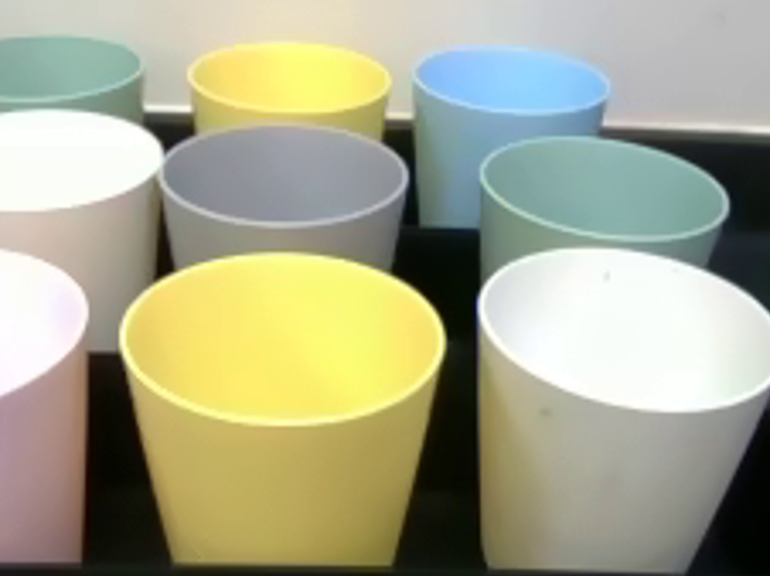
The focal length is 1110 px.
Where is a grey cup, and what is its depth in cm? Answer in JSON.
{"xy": [274, 185], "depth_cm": 36.4}
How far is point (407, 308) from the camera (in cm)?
27.3
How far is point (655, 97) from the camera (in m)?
0.48
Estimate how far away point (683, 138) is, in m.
0.48
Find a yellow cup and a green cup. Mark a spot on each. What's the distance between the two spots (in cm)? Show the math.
Yellow cup: at (281, 345), depth ≈ 29.3 cm
Green cup: at (577, 192), depth ≈ 36.3 cm
Difference in the image plane ≈ 10.6 cm
Depth difference = 36.3 − 29.3 = 7.0 cm
Distance = √(difference in the image plane² + depth difference²) = √(10.6² + 7.0²) = 12.7 cm
